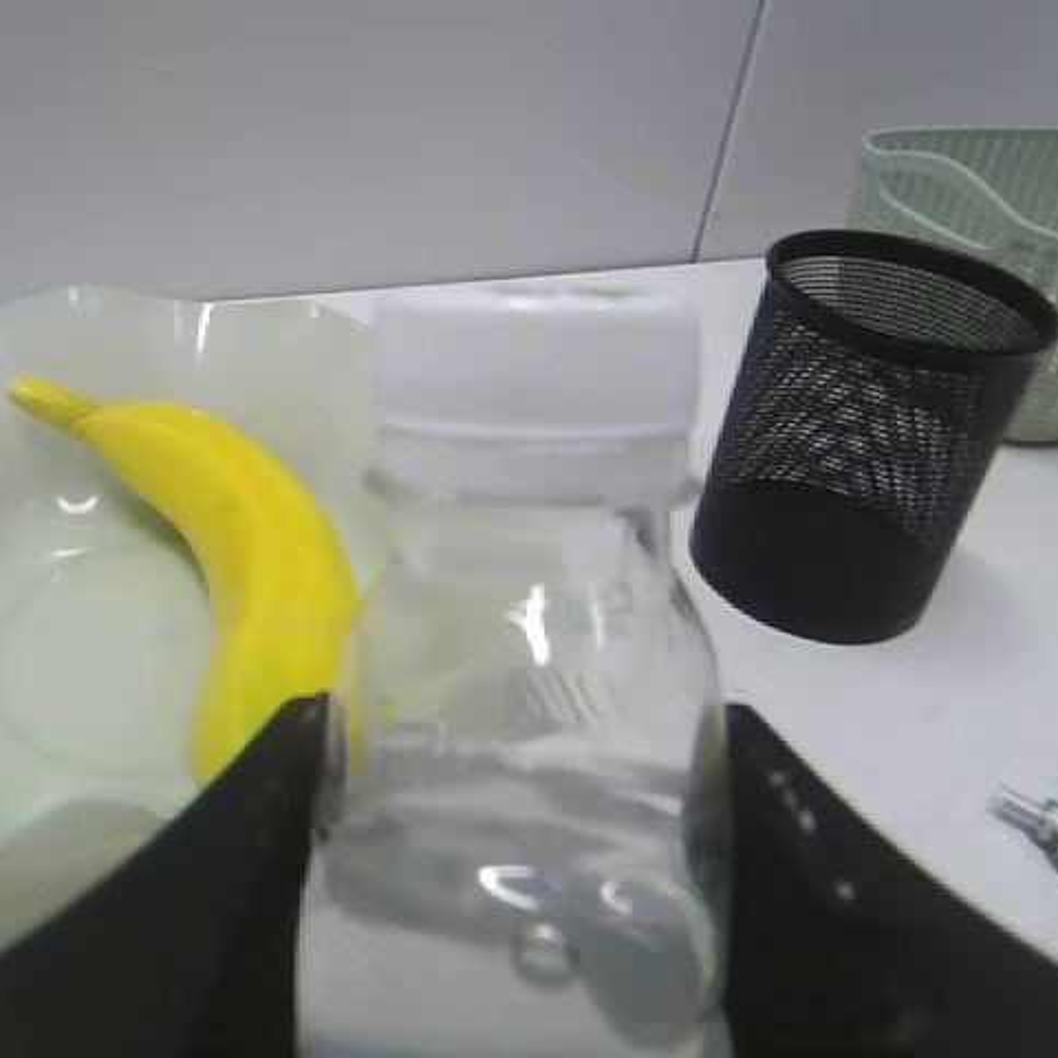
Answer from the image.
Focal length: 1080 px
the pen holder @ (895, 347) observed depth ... 27.5 centimetres
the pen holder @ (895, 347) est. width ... 7.2 centimetres
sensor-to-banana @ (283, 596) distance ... 24.3 centimetres
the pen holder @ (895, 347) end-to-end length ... 12.6 centimetres
